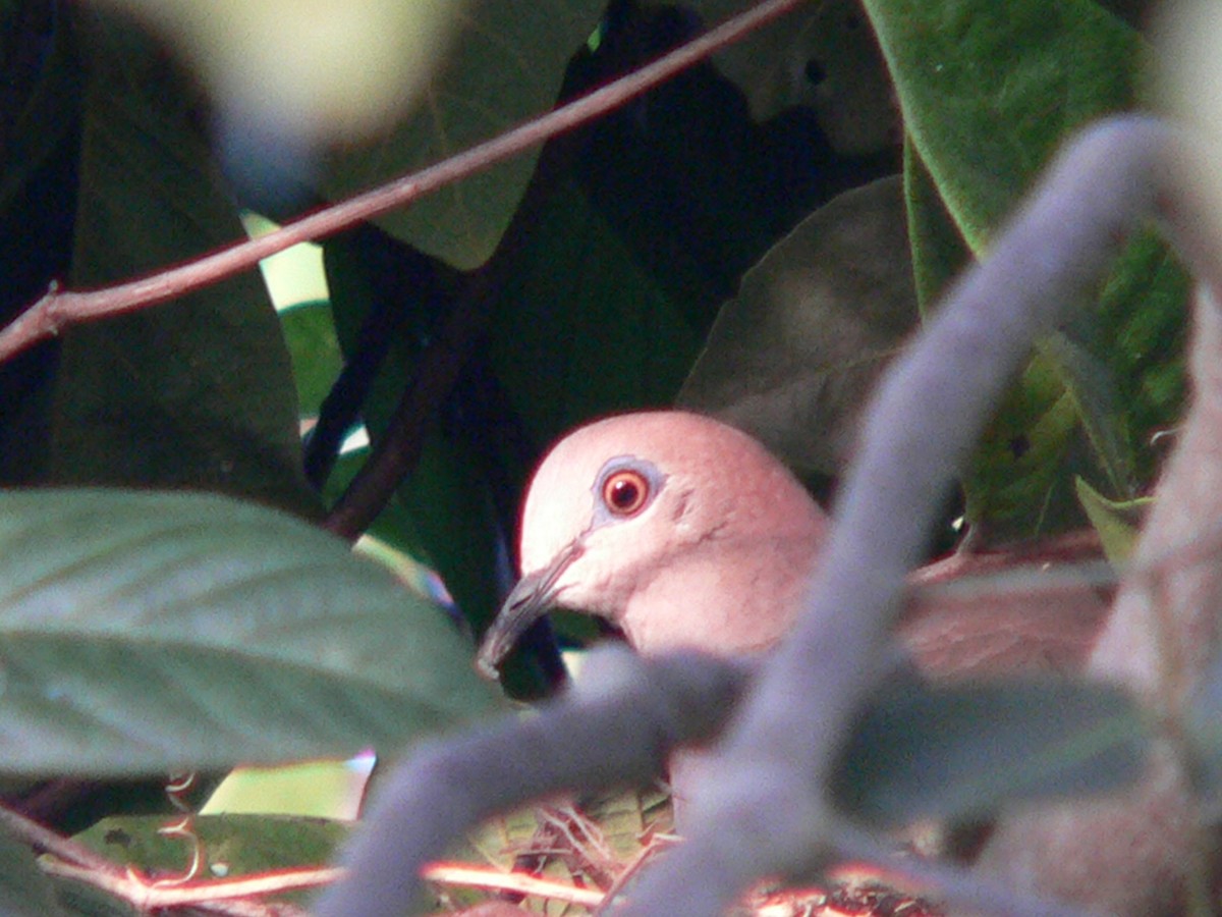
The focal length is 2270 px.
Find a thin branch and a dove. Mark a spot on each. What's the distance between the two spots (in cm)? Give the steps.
Thin branch: pixel (509, 882), depth: about 37.3 cm
Dove: pixel (735, 557), depth: about 44.2 cm
Difference in the image plane: about 6.5 cm
Depth difference = 44.2 - 37.3 = 6.9 cm
Total distance = sqrt(difference in the image plane^2 + depth difference^2) = sqrt(6.5^2 + 6.9^2) = 9.5 cm
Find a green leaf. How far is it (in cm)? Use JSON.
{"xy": [187, 343], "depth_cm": 45.4}
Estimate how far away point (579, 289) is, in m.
0.500
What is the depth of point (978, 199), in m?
0.340
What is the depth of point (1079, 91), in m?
0.351
